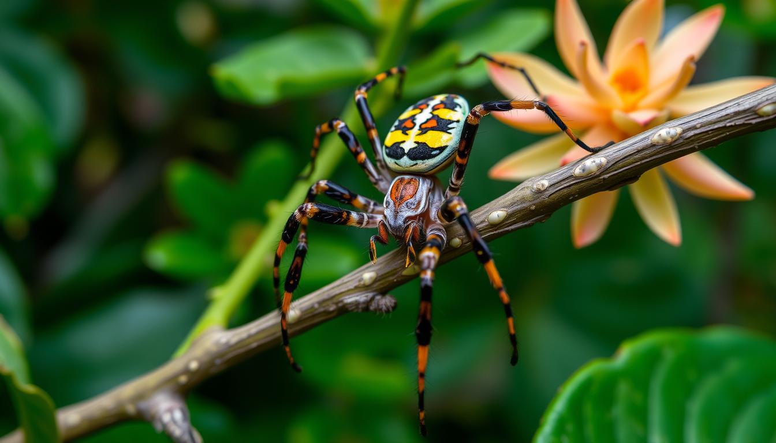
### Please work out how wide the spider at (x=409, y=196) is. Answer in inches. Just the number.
1.7

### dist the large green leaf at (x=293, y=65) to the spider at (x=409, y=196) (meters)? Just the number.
0.036

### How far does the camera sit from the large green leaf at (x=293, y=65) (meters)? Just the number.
0.180

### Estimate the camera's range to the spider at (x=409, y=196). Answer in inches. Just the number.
6.6

